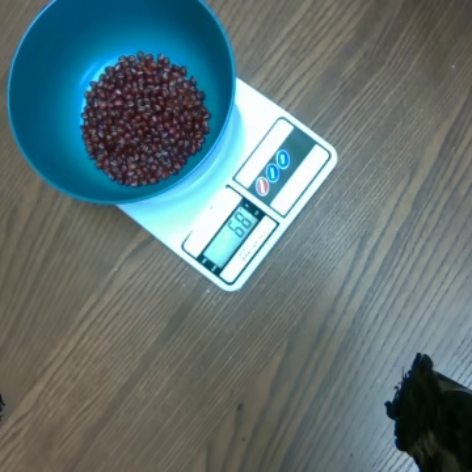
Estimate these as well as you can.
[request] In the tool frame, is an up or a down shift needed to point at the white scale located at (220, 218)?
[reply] It's down in the gripper's frame.
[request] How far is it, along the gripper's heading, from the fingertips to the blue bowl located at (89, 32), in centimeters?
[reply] Something like 30.7 cm.
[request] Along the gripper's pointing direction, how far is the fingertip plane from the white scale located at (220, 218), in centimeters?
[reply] Close to 26.3 cm.
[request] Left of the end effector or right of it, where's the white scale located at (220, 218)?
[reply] The answer is right.
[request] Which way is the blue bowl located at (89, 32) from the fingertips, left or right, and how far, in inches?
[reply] Around 3.7 in to the left.
